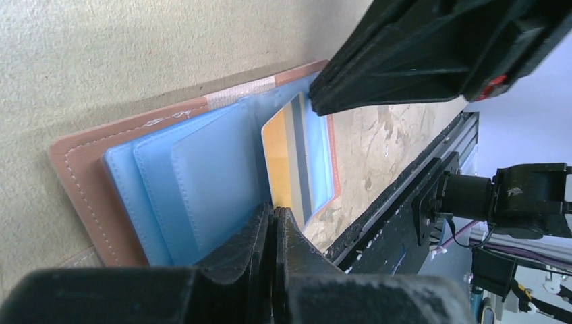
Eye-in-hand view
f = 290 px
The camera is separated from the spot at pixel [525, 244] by 622 millimetres.
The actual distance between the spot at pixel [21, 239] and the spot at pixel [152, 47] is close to 82 millimetres.
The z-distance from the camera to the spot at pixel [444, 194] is 414 millimetres.
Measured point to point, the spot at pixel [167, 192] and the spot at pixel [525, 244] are 769 millimetres apart.
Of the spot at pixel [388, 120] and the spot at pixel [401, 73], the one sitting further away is the spot at pixel [388, 120].
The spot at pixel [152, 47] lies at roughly 117 millimetres from the camera.
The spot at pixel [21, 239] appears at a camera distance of 93 millimetres.
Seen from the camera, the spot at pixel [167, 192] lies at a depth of 120 millimetres.
